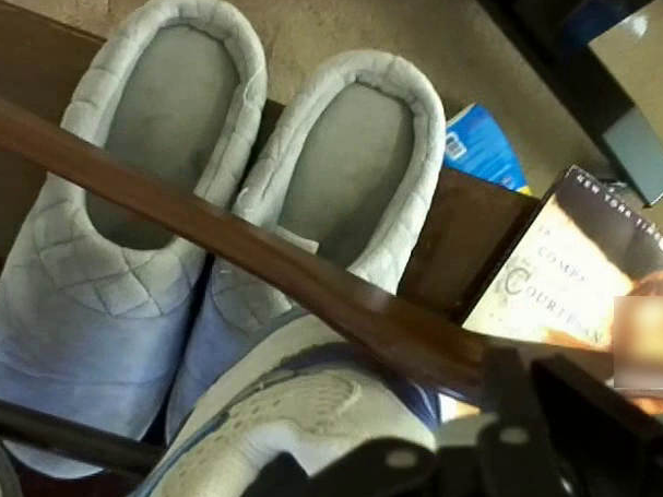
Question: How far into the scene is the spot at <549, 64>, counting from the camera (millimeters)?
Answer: Approximately 1152mm

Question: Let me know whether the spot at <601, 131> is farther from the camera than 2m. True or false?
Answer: False

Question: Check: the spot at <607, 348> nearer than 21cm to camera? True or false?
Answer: False

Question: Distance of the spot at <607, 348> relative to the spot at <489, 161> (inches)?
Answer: Approximately 30.2in

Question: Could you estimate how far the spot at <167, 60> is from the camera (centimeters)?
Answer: Approximately 43.2cm

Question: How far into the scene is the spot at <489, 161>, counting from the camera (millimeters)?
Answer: Approximately 1200mm

